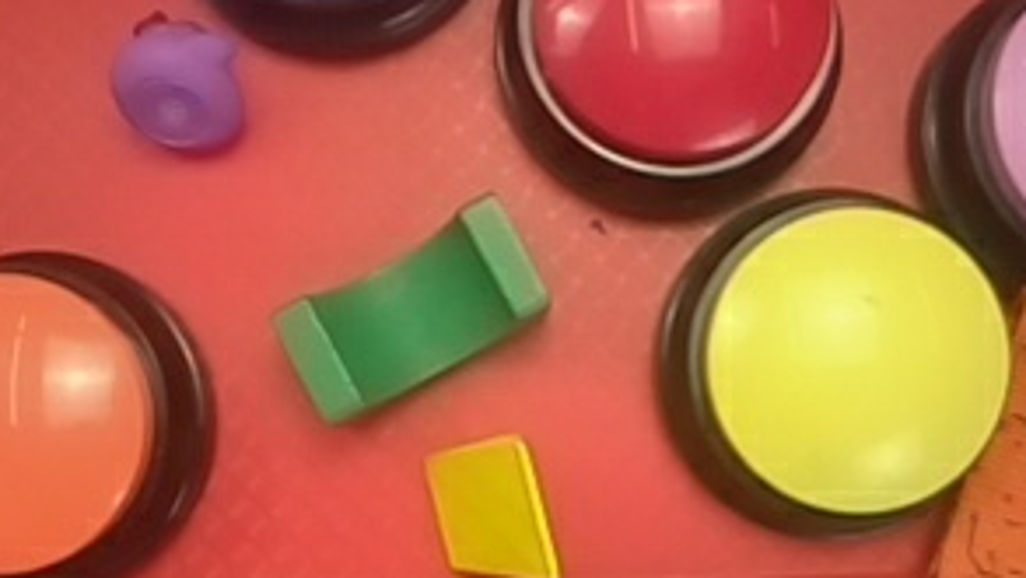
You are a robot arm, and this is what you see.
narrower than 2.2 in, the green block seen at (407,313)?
Yes.
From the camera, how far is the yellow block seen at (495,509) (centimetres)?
25.9 cm.
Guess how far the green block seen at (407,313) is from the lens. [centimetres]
28.8 cm.
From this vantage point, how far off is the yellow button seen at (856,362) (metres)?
0.264 m.
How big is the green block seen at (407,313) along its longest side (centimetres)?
6.1 cm.
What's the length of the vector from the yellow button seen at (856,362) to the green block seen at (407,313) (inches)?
4.3 in.
